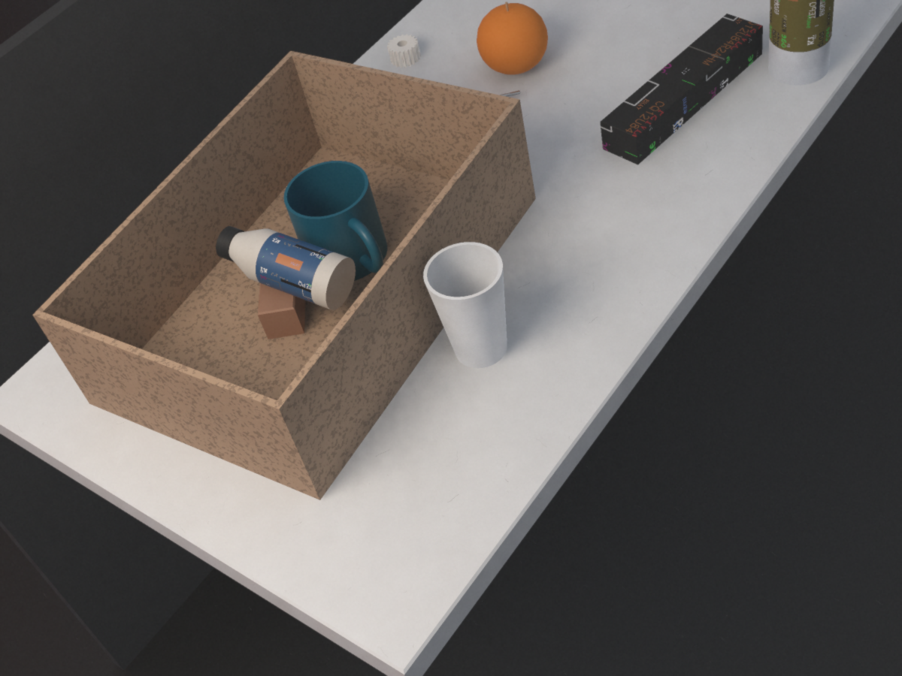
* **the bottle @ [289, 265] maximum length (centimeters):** 13.0
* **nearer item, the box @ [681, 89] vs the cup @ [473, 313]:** cup
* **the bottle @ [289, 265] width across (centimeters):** 4.8
